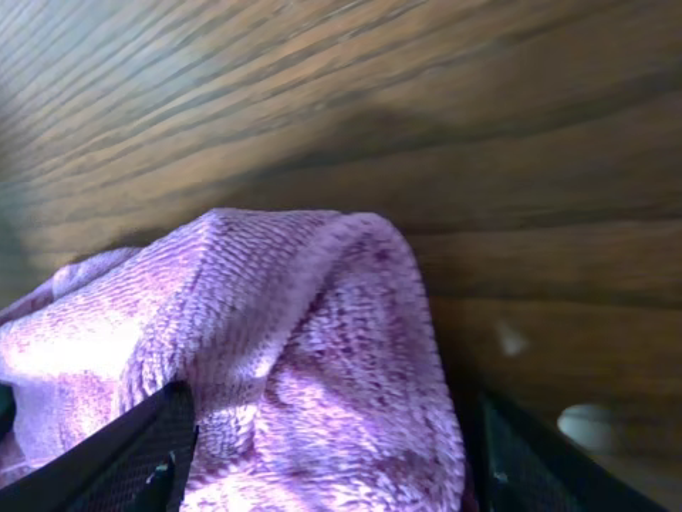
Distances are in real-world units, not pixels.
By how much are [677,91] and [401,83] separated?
1.98 inches

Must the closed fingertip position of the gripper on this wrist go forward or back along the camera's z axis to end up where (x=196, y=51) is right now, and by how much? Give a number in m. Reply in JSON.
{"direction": "forward", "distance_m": 0.043}

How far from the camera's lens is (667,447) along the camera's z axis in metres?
0.080

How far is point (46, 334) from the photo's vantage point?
0.580 ft

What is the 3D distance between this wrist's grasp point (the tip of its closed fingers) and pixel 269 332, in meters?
0.023

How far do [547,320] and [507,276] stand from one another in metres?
0.011

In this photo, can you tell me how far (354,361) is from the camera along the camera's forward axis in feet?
0.306

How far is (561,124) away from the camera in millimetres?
84

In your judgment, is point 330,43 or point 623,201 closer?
point 623,201

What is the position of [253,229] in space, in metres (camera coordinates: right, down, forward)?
(-0.019, -0.006, 0.100)

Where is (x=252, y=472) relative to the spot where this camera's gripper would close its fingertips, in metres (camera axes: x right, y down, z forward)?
(-0.017, 0.012, 0.003)

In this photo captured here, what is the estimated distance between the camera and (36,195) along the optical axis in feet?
0.700

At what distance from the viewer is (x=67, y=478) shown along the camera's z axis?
0.196 feet

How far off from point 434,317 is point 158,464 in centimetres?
6.1

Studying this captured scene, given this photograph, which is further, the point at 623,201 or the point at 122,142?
the point at 122,142

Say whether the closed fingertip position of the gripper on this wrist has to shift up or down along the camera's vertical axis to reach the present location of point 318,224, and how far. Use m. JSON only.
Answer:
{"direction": "up", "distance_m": 0.041}

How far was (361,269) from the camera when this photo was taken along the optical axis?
0.097 m

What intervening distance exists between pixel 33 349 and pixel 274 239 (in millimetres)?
152

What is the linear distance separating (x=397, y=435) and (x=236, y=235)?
0.053m

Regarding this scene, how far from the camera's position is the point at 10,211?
23.3cm

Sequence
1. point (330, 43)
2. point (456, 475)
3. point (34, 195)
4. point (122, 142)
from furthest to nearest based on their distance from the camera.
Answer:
point (34, 195) > point (122, 142) > point (330, 43) > point (456, 475)

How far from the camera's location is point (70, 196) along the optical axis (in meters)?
0.194

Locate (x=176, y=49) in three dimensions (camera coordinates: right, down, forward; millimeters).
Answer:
(-52, -65, 143)

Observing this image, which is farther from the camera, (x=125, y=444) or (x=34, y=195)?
(x=34, y=195)

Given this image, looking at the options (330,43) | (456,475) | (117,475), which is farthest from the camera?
(330,43)

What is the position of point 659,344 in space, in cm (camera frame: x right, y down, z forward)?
(5.5, 1.5, 7.9)

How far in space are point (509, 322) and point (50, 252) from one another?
0.208m
